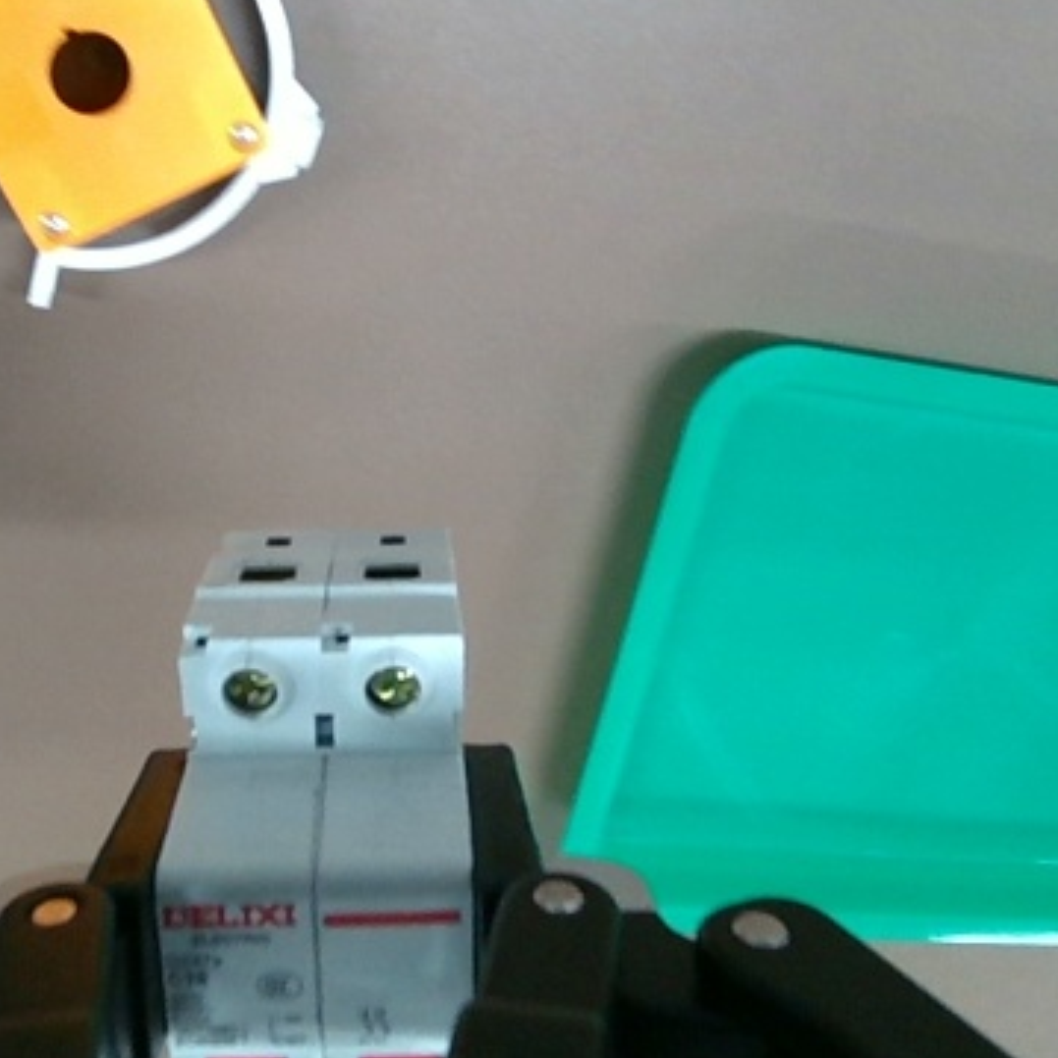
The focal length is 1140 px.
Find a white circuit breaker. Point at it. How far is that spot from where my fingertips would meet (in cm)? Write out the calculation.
Where the fingertips would meet: pixel (329, 805), depth ≈ 16.4 cm
White circuit breaker: pixel (316, 918), depth ≈ 12.6 cm
Forward = object depth - fingertip depth = 12.6 - 16.4 = -3.8 cm
Right of the fingertips ≈ 0.1 cm
Down from the fingertips ≈ -0.1 cm
Distance = sqrt(forward^2 + right^2 + down^2) = sqrt((-3.8)^2 + 0.1^2 + (-0.1)^2) = 3.8 cm
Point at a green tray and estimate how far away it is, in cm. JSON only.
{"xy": [971, 673], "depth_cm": 49.6}
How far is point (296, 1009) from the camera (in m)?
0.127
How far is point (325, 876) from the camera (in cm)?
12.6
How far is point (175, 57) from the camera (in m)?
0.302
